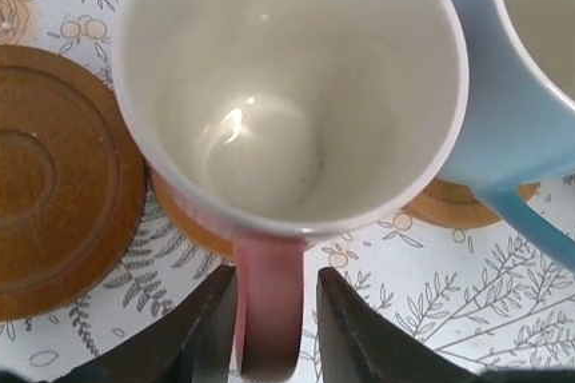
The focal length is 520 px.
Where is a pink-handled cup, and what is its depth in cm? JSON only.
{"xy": [291, 60], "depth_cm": 17.7}
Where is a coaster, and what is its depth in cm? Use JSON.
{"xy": [0, 167], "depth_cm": 20.2}
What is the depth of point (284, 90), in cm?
19.6
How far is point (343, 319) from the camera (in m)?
0.103
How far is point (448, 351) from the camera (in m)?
0.220
